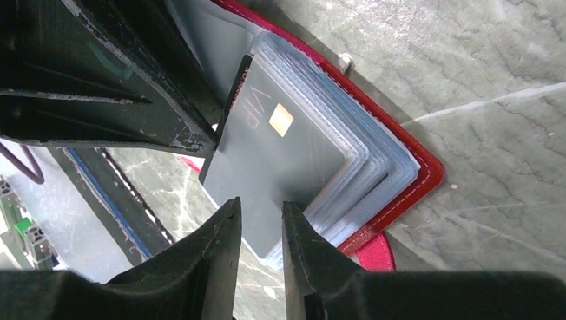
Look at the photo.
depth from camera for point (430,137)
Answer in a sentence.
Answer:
It's roughly 124 millimetres from the lens.
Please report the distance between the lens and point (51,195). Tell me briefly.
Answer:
About 517 millimetres.
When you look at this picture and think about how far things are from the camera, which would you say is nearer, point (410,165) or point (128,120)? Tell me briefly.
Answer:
Point (410,165), it seems.
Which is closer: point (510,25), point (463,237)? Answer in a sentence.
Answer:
I'd say point (510,25).
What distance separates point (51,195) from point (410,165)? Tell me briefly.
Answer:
About 538 millimetres, straight-line.
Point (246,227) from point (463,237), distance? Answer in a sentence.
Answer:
I'd say 91 millimetres.
